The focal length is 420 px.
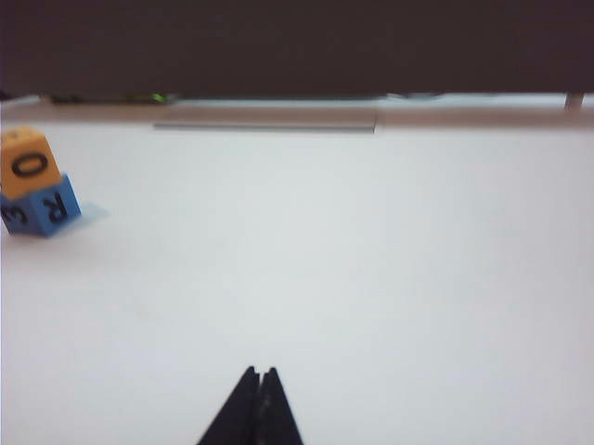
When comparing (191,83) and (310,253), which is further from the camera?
(191,83)

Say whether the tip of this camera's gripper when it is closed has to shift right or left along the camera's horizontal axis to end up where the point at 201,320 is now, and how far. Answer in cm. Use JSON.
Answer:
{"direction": "left", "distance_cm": 6.5}

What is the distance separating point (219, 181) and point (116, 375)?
28.6 centimetres

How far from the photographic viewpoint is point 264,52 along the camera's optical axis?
2.368 ft

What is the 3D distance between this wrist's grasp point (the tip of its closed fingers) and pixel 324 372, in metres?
0.181

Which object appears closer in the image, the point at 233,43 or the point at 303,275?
the point at 303,275

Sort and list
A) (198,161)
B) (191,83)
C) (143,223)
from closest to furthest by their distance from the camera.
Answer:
1. (143,223)
2. (198,161)
3. (191,83)

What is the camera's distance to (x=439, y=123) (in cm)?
64.4

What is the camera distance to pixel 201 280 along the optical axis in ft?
1.155

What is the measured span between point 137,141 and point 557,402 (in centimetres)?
62.2

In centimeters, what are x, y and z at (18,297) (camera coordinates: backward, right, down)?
(-34.8, -23.4, 6.3)

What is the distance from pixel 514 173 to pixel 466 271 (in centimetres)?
20.4

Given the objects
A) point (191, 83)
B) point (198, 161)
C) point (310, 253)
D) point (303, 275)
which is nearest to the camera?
point (303, 275)

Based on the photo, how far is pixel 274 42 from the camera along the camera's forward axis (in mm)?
708

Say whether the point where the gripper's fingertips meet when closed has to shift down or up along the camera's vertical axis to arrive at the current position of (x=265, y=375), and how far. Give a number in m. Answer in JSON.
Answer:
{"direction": "down", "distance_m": 0.057}

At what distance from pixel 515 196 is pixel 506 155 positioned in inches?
4.37

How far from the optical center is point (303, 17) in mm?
677

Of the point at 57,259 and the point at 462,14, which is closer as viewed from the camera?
the point at 57,259

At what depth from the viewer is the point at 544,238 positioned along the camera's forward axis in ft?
1.226

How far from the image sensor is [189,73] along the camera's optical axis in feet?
2.534

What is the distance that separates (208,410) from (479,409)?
154 millimetres

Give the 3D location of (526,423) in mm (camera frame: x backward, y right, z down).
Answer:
(-229, 121, 109)

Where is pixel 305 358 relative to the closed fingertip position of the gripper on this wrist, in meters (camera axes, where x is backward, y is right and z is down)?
(-0.180, 0.011, 0.052)

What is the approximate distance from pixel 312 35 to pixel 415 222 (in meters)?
0.422

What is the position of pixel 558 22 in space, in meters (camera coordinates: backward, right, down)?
(-0.608, 0.369, -0.287)

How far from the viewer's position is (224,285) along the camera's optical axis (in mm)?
345

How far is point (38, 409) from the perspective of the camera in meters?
0.254
